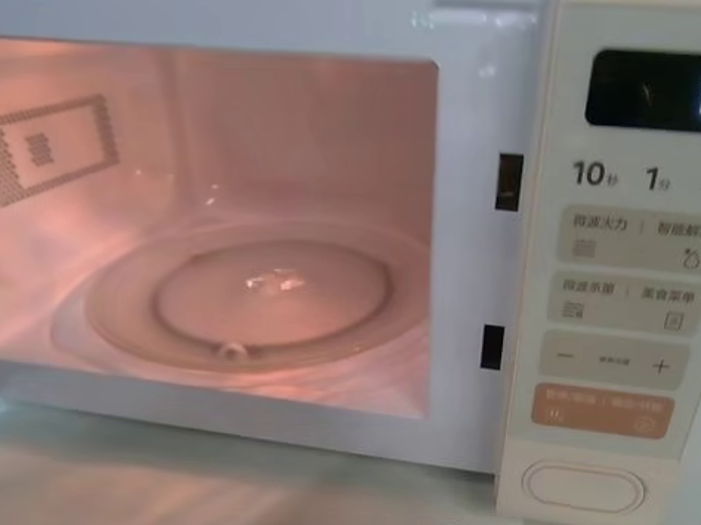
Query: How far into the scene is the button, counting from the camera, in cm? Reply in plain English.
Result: I'd estimate 31.4 cm.
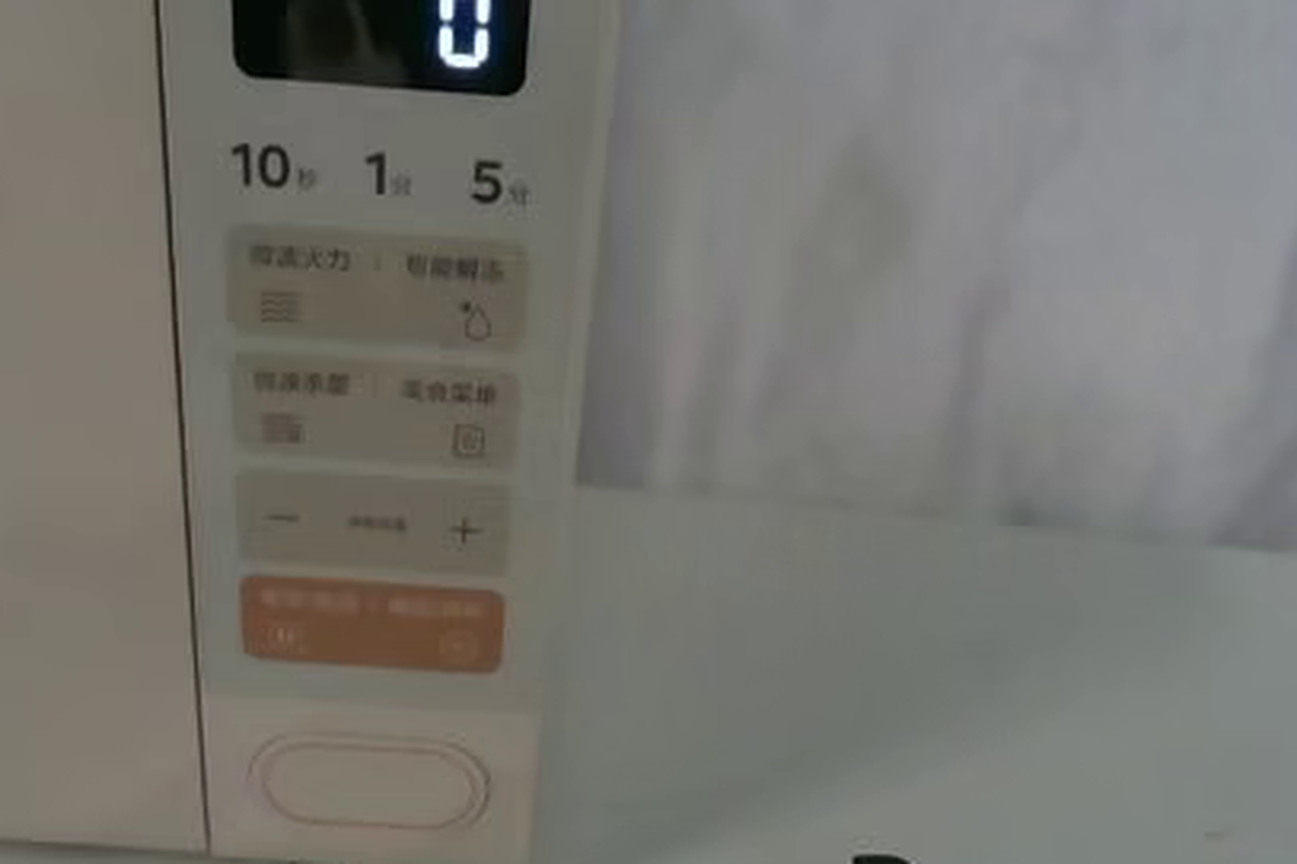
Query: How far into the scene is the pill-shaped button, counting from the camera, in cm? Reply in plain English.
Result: I'd estimate 34.3 cm.
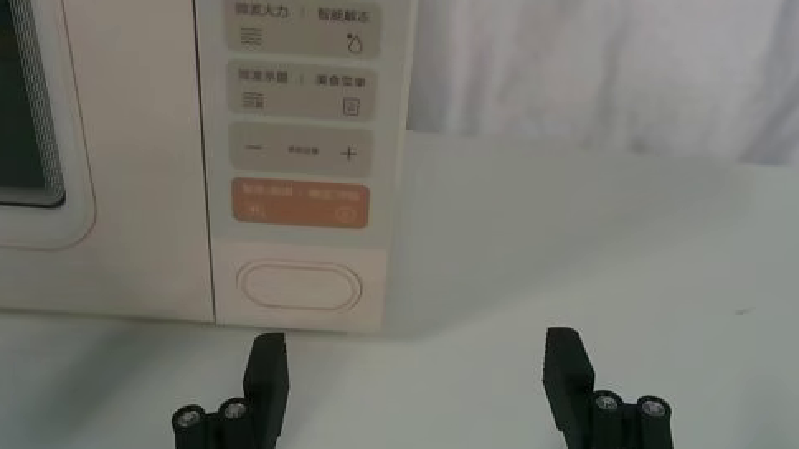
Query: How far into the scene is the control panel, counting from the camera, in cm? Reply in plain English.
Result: I'd estimate 27.9 cm.
